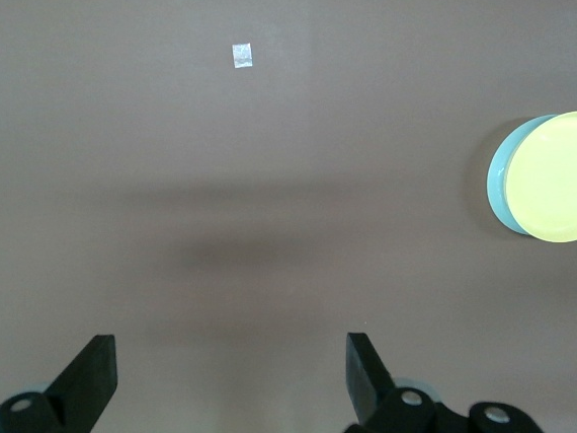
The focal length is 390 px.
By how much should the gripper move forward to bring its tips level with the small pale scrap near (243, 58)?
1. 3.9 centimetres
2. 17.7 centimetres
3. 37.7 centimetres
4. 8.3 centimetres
3
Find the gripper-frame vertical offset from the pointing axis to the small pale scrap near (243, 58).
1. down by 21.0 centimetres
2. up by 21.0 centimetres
2
